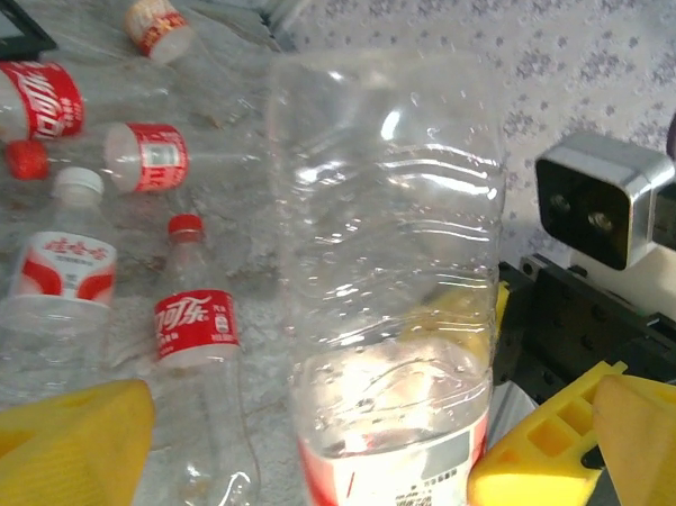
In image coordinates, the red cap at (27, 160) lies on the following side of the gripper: left.
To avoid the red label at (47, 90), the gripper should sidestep right.
